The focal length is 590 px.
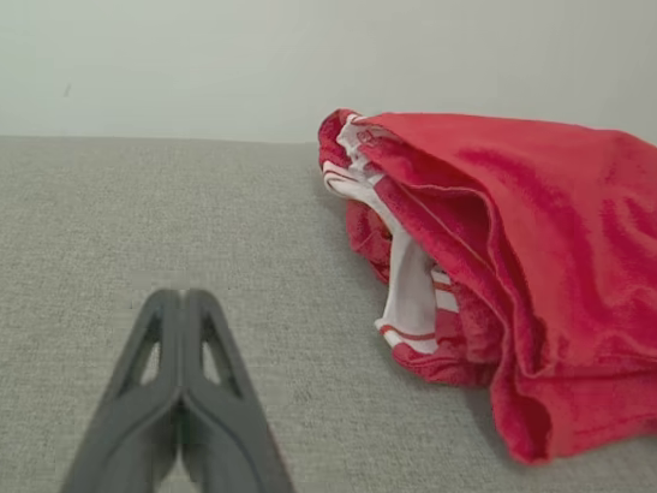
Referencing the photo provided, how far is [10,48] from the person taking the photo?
54.4cm

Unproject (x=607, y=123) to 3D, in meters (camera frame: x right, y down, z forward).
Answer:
(0.306, -0.140, 0.744)

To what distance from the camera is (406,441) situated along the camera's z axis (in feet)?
0.77

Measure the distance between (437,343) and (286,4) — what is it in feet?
1.43

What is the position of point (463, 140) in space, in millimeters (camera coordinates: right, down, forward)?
(55, -45, 267)

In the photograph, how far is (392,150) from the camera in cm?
25.8

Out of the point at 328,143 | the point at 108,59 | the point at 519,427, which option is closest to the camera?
the point at 519,427

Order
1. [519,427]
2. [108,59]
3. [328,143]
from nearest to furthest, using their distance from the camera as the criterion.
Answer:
1. [519,427]
2. [328,143]
3. [108,59]

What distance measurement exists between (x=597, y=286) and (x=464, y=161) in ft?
0.24

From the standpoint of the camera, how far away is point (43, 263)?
0.27m

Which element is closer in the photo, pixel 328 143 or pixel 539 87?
pixel 328 143

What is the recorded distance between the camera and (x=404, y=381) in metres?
0.26

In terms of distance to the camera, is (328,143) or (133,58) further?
(133,58)

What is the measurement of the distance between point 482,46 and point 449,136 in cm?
43.8

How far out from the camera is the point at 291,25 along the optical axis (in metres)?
0.60

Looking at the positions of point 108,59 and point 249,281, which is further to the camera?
point 108,59

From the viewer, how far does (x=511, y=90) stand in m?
0.69

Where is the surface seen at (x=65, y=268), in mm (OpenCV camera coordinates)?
(-126, 12, 269)

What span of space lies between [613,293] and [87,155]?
0.31 m

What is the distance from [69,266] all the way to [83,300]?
0.03 m

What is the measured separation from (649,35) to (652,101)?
79mm

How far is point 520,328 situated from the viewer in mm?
228

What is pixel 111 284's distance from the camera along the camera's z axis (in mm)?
265
